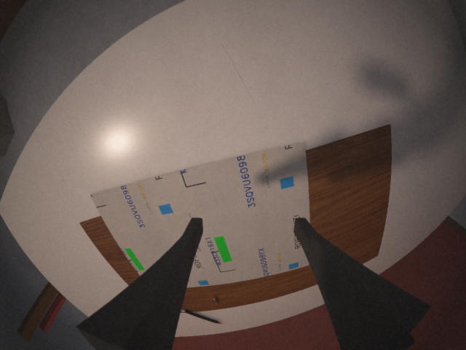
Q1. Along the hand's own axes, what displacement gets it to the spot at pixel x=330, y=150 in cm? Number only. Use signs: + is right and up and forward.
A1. [10, 6, 7]

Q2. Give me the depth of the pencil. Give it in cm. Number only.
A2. 32

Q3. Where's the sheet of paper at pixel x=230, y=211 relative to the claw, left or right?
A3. left

